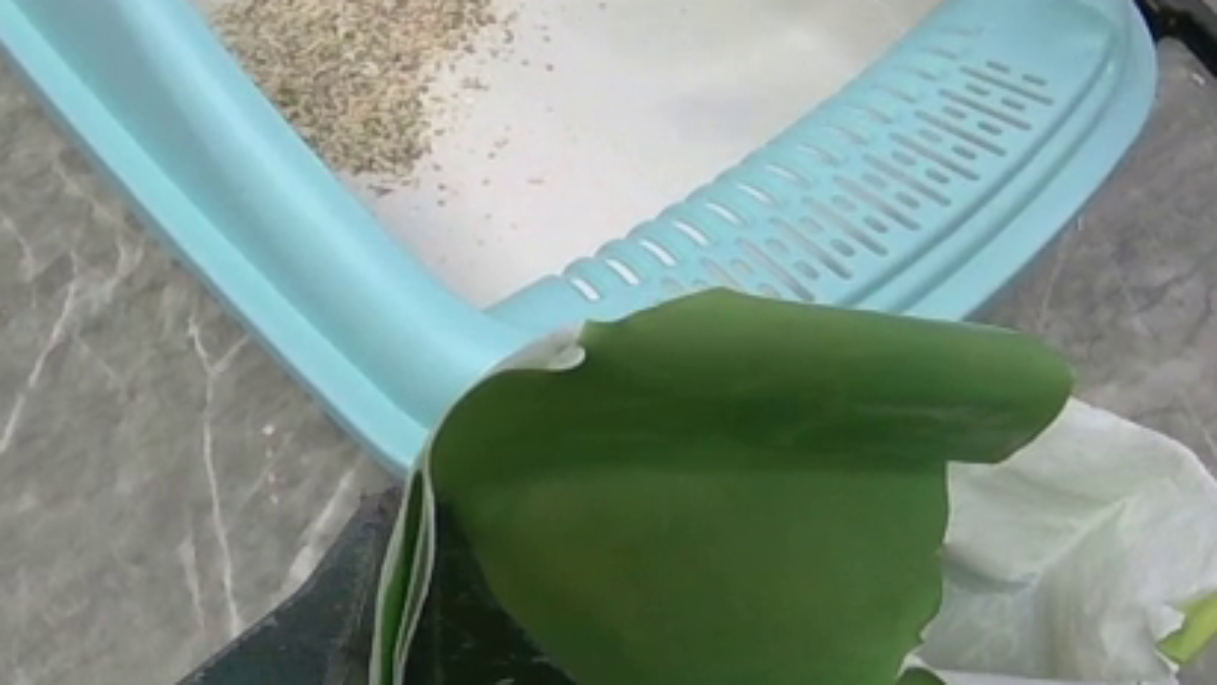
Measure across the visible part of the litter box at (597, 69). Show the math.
Real span ≈ 39.3 cm
Edges: (22, 69), (1153, 69)
Span in pixels = 1153 - 22 = 1131 px
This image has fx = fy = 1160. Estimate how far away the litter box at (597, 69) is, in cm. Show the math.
Distance = focal length × real span / span in pixels = 1160 × 39.3 / 1131 = 40.3 cm
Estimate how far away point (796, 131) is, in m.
0.383
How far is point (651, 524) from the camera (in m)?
0.152
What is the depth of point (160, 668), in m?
0.392
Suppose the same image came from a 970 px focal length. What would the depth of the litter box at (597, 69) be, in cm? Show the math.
Distance = focal length × real span / span in pixels = 970 × 39.3 / 1131 = 33.7 cm
